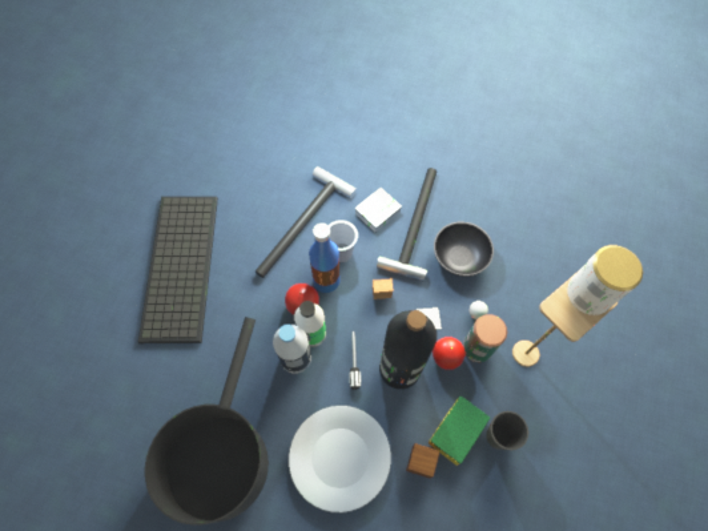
[request] If I'm looking through this camera, how far away is the bottle at (406, 348)? Answer in a sentence.
[reply] It's about 883 mm away.
[request] Please report the distance between the lens and the cup at (507, 431). Tell me briefly.
[reply] 1067 mm.
[request] So how far away from us is the bowl at (463, 249) in this picture? Answer in a sentence.
[reply] The depth is 1242 mm.
